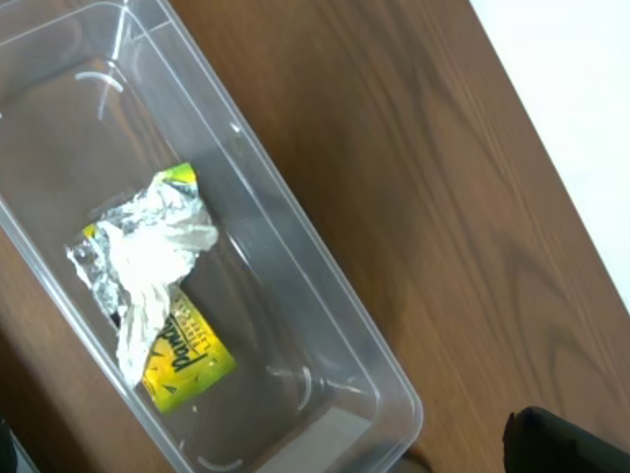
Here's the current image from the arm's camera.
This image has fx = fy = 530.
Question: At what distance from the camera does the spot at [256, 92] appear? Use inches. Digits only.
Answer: 15.9

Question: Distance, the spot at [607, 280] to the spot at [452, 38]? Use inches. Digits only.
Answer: 11.1

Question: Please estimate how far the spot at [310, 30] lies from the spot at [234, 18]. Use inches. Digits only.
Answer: 2.5

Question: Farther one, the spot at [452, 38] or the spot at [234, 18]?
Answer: spot at [452, 38]

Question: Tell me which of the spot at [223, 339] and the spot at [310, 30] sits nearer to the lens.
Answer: spot at [223, 339]

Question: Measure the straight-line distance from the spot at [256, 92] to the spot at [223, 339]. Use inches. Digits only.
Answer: 7.3

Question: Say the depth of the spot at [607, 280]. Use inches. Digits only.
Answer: 21.8

